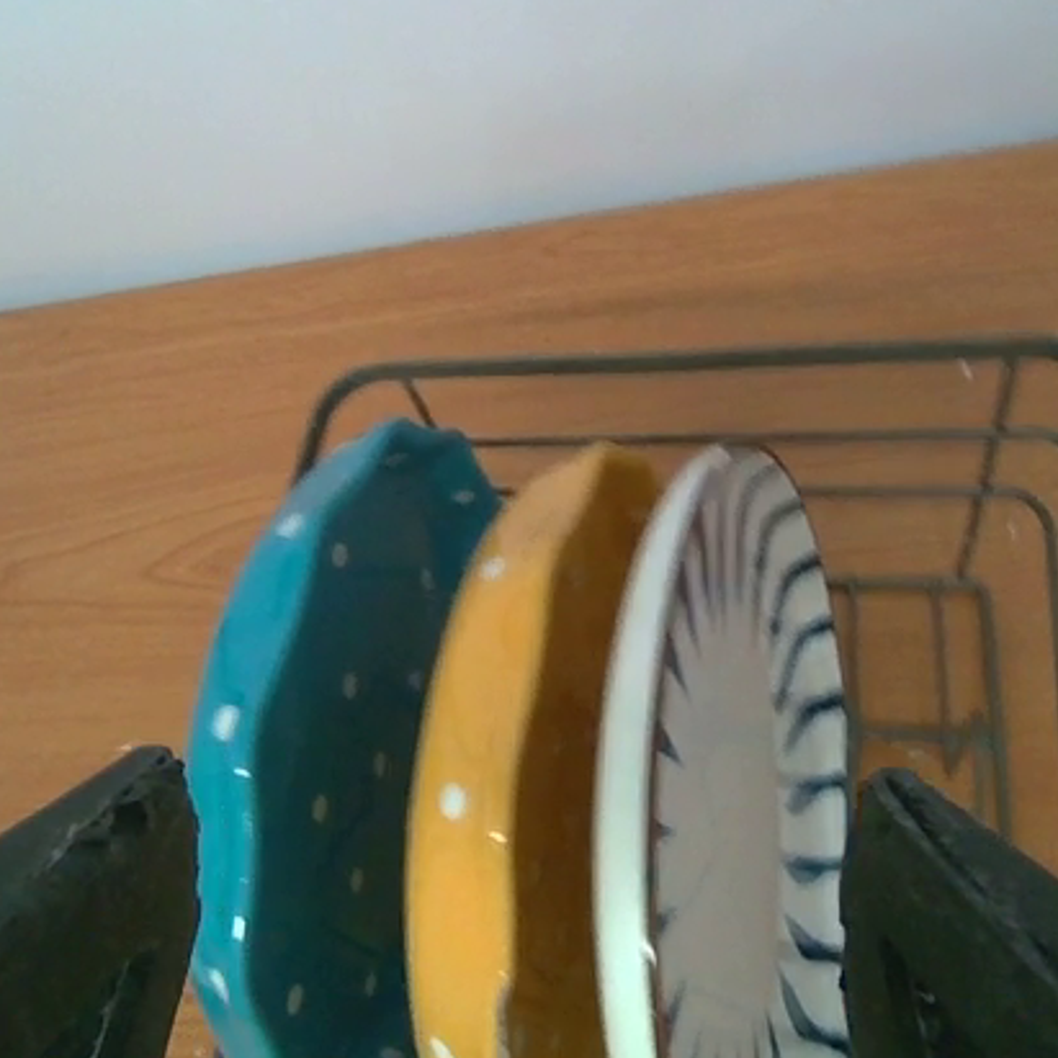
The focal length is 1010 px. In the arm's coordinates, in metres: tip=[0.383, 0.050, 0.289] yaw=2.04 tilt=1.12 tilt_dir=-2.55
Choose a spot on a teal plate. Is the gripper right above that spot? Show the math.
Teal plate: pixel (333, 626)
Spot straight below the gripper: (672, 964)
Error right in the image ≈ -0.076 m
Error up in the image ≈ 0.078 m
Image right, in the arm's axes = (cos(yaw), sin(yaw)) = (cos(2.04), sin(2.04)) = (-0.452, 0.892)
Image up, in the arm's axes = (-sin(yaw), cos(yaw)) = (-0.892, -0.452)
Move = error right × image right + error up × image up = -0.076 × (-0.452, 0.892) + 0.078 × (-0.892, -0.452) = (-0.035, -0.103) m
New position = tip + move = (0.383, 0.050) + (-0.035, -0.103) = (0.348, -0.053) m
Distance to move = √((-0.035)² + (-0.103)²) = 0.109 m
Lined up (within 0.02 m)? 0.109 ≥ 0.02, so no
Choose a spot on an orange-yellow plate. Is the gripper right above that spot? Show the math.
Orange-yellow plate: pixel (498, 881)
Spot straight below the gripper: (672, 964)
Error right in the image ≈ -0.032 m
Error up in the image ≈ 0.015 m
Image right, in the arm's axes = (cos(yaw), sin(yaw)) = (cos(2.04), sin(2.04)) = (-0.452, 0.892)
Image up, in the arm's axes = (-sin(yaw), cos(yaw)) = (-0.892, -0.452)
Move = error right × image right + error up × image up = -0.032 × (-0.452, 0.892) + 0.015 × (-0.892, -0.452) = (0.001, -0.035) m
New position = tip + move = (0.383, 0.050) + (0.001, -0.035) = (0.384, 0.015) m
Distance to move = √(0.001² + (-0.035)²) = 0.035 m
Lined up (within 0.02 m)? 0.035 ≥ 0.02, so no
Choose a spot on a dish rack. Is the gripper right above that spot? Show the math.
Dish rack: pixel (984, 637)
Spot straight below the gripper: (672, 964)
Error right in the image ≈ 0.100 m
Error up in the image ≈ 0.130 m
Image right, in the arm's axes = (cos(yaw), sin(yaw)) = (cos(2.04), sin(2.04)) = (-0.452, 0.892)
Image up, in the arm's axes = (-sin(yaw), cos(yaw)) = (-0.892, -0.452)
Move = error right × image right + error up × image up = 0.100 × (-0.452, 0.892) + 0.130 × (-0.892, -0.452) = (-0.161, 0.030) m
New position = tip + move = (0.383, 0.050) + (-0.161, 0.030) = (0.222, 0.080) m
Distance to move = √((-0.161)² + 0.030²) = 0.164 m
Lined up (within 0.02 m)? 0.164 ≥ 0.02, so no
